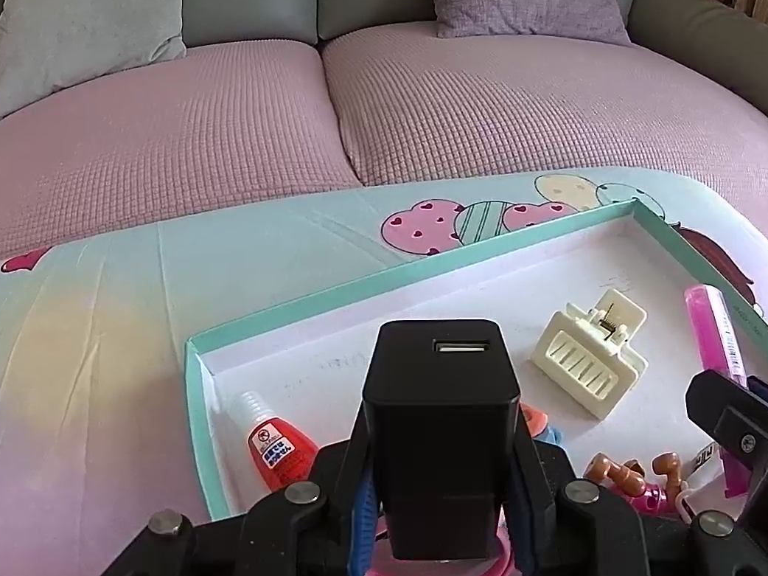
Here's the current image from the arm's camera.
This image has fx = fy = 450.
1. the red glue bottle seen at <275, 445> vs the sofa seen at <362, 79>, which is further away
Farther: the sofa
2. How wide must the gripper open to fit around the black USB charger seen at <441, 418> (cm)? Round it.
Around 3 cm across.
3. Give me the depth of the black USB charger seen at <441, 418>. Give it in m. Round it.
Roughly 0.08 m.
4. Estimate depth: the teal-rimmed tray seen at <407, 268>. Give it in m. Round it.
0.23 m, roughly.
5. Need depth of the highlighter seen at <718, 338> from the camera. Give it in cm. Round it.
It's 14 cm away.
